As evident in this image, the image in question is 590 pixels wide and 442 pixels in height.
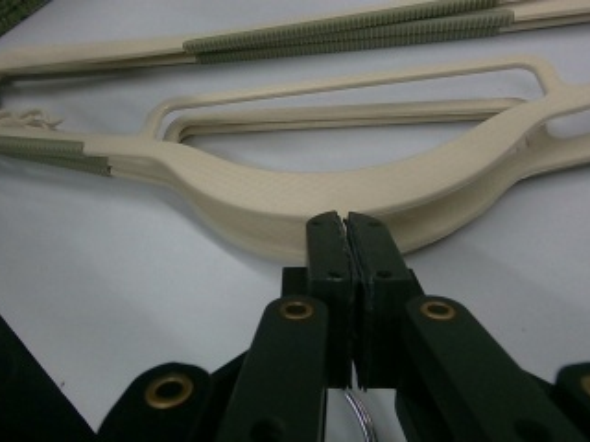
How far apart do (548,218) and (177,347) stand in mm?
134

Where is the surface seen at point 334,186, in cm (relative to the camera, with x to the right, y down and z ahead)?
(1.1, -0.9, 10.9)

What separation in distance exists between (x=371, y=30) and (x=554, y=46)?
0.079m

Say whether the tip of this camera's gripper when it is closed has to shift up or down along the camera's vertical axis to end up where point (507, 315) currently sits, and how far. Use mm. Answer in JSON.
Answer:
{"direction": "down", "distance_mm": 23}

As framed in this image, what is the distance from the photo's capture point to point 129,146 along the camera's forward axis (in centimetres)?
15.3

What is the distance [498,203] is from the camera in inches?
5.47

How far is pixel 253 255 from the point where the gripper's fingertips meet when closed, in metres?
0.045

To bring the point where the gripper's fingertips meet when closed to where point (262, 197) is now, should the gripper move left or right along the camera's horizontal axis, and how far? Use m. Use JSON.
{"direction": "left", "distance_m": 0.021}

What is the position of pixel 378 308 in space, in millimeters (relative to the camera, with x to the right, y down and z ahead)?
(16, 16, 74)

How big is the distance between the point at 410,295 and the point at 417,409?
20mm

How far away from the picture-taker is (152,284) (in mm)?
152

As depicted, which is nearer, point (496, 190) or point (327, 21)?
point (496, 190)

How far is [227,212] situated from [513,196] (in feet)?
0.326

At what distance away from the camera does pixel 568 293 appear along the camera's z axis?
120 millimetres

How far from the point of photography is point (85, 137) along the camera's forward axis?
0.167 m

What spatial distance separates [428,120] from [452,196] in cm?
5.7

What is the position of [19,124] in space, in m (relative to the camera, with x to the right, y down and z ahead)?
(-0.136, -0.048, 0.201)

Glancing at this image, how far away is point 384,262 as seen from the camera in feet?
0.259

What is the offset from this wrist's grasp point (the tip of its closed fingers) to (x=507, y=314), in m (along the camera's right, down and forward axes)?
(0.053, 0.022, 0.009)

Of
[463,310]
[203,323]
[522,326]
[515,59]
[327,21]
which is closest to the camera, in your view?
[463,310]

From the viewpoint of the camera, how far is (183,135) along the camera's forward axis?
0.184 meters

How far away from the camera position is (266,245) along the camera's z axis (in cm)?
13.2

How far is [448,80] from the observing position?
0.171 metres

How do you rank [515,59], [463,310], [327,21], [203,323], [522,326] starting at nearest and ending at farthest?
[463,310]
[522,326]
[203,323]
[515,59]
[327,21]

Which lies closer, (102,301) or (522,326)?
(522,326)

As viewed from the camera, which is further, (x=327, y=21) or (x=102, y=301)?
(x=327, y=21)

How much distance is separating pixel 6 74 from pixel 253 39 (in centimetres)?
14.5
